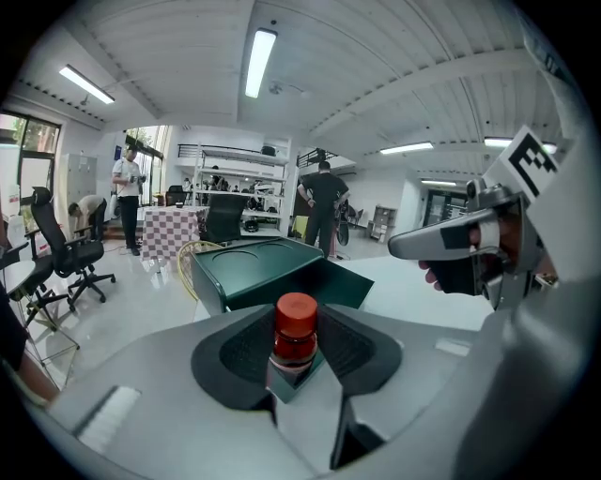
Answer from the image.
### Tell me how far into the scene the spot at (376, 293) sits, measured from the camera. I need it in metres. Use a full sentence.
The distance from the camera to the spot at (376, 293) comes out to 0.33 metres.

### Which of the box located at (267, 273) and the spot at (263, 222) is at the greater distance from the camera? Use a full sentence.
Of the box located at (267, 273) and the spot at (263, 222), the more distant from the viewpoint is the spot at (263, 222).

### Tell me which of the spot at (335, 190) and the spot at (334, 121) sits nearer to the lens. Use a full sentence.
Comparing the spot at (335, 190) and the spot at (334, 121), the smaller distance from the camera belongs to the spot at (335, 190).

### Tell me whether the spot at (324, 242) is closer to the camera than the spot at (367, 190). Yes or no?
Yes.

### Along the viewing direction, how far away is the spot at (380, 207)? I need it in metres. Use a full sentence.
The spot at (380, 207) has a depth from the camera of 4.82 metres.

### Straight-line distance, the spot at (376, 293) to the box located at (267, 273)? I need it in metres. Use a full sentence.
Taking depth into account, the spot at (376, 293) and the box located at (267, 273) are 0.30 metres apart.

